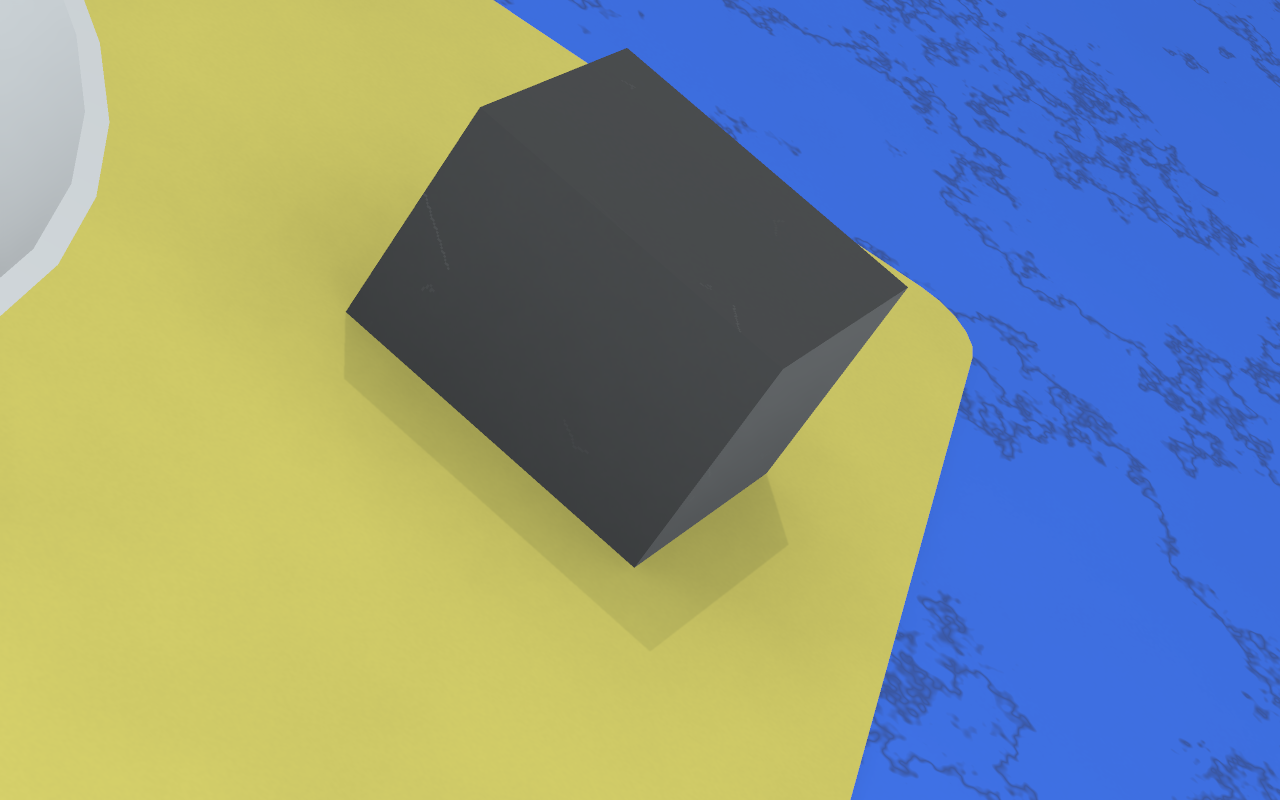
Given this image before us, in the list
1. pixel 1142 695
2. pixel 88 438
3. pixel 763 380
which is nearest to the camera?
pixel 88 438

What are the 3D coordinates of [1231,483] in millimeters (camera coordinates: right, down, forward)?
(105, 15, 604)

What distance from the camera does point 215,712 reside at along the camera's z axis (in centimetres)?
40.0

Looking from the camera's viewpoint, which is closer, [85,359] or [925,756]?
[85,359]

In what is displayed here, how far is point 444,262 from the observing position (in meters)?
0.474

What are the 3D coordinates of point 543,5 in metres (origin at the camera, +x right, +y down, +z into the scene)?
(-0.017, -0.069, 0.598)

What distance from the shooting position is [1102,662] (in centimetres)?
52.9

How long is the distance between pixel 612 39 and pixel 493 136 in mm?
141

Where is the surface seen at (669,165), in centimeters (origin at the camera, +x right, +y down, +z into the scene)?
(0.4, -3.3, 48.3)

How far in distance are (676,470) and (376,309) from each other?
5.0cm

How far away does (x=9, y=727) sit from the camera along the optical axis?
1.241 ft

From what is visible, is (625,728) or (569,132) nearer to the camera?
(625,728)

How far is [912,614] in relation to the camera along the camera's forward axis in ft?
1.665

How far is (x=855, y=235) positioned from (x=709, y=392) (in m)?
0.141

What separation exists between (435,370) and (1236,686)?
0.151 meters

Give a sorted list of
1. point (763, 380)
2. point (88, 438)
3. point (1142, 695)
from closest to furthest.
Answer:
point (88, 438) < point (763, 380) < point (1142, 695)

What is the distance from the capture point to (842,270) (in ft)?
1.602

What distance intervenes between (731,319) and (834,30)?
8.42 inches

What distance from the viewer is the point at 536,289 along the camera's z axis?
469mm

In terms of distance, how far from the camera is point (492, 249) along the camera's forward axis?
18.50 inches

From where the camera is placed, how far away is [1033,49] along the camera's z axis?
0.713 metres

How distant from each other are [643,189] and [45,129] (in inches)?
4.46
